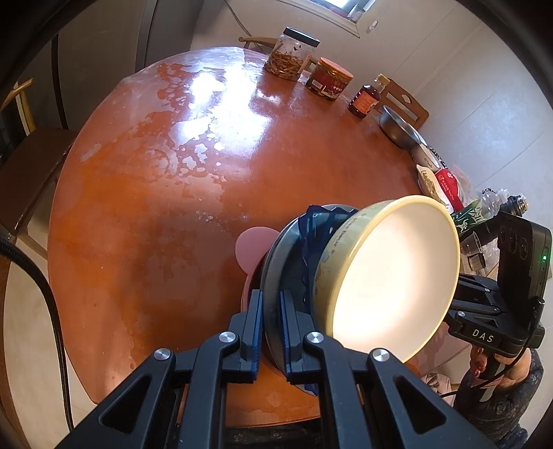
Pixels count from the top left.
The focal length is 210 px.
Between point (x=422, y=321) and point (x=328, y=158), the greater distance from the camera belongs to point (x=328, y=158).
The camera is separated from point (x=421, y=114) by 96.9 cm.
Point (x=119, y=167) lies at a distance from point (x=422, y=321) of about 31.5 cm.
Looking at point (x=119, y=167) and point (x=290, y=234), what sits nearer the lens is point (x=290, y=234).
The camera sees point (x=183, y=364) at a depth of 6.5 cm.
